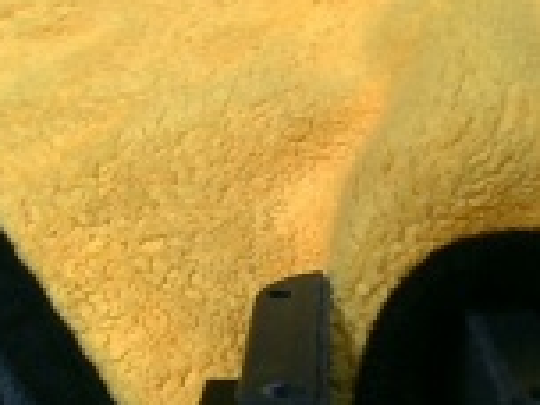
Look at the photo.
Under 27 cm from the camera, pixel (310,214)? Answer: yes
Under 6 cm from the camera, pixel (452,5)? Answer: no
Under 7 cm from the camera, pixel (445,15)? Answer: no
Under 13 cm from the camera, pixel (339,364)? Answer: yes
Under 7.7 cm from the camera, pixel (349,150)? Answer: no
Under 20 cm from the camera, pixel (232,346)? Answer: yes
